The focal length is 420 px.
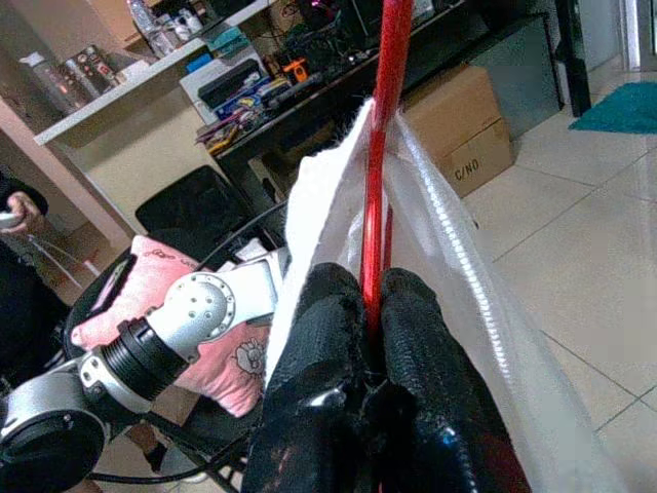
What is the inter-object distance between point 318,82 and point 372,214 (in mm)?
1223

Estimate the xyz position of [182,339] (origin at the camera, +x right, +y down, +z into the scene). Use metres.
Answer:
(-0.118, 0.079, 0.335)

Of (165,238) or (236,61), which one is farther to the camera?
(236,61)

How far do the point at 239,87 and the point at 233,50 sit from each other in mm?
162

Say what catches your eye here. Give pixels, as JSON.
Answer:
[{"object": "red hanger", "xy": [377, 154]}]

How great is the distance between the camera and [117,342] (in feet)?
1.10

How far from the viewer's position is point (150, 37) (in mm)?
1553

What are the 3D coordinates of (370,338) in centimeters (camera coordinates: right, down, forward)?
(0.8, 1.7, 7.4)

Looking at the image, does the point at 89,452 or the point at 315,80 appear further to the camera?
the point at 315,80

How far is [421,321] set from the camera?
0.07 meters

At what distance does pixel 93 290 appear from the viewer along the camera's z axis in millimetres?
839

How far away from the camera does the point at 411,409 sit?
61 mm

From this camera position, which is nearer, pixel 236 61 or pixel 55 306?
pixel 55 306

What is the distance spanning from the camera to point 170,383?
0.35 m

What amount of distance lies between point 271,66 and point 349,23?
432 mm

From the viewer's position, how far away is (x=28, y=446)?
280mm

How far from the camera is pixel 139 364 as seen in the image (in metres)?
0.33

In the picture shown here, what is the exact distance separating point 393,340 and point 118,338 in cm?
33.2
